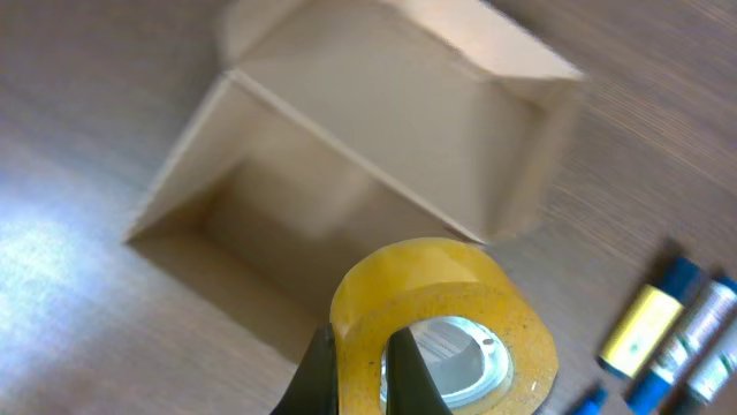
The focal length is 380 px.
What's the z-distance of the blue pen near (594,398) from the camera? 0.33 m
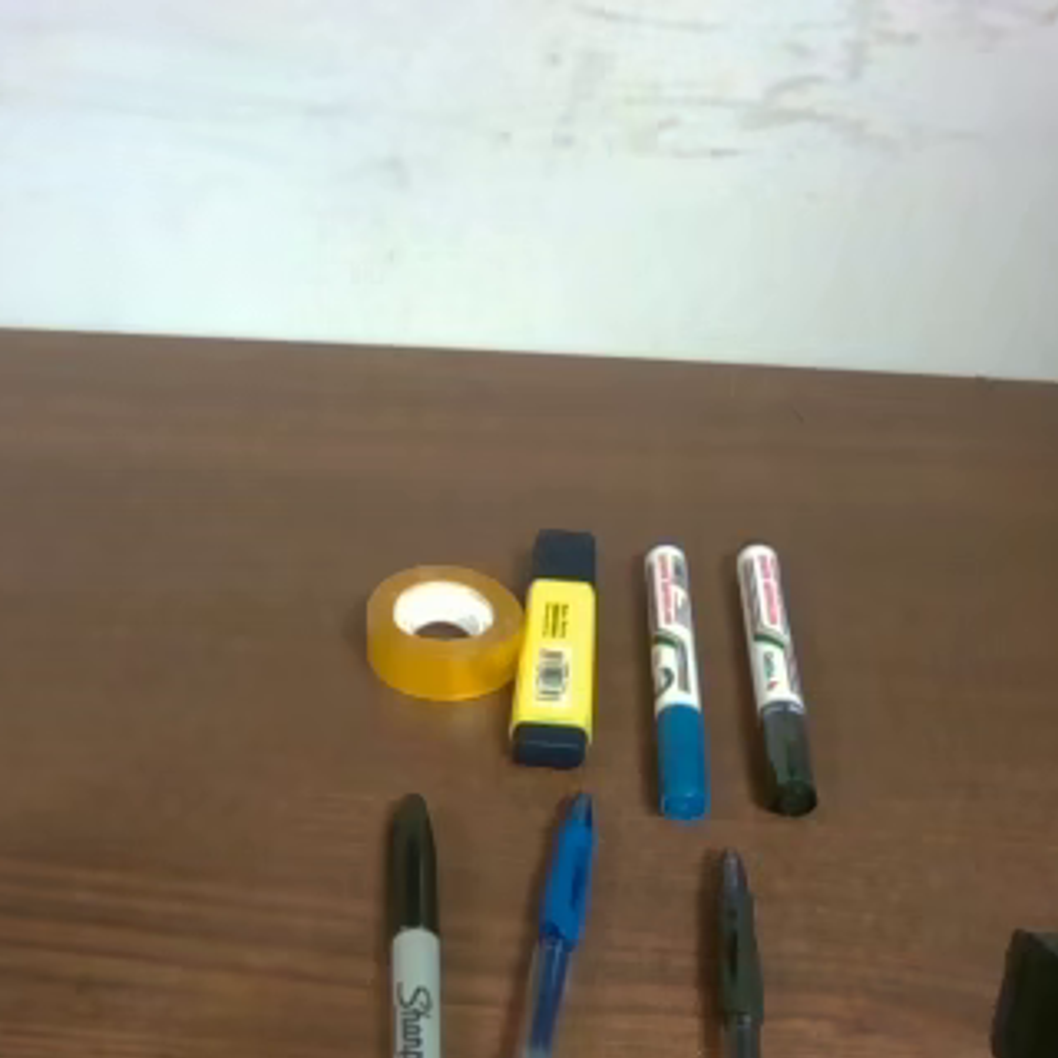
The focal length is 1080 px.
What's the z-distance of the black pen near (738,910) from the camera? 0.29 m
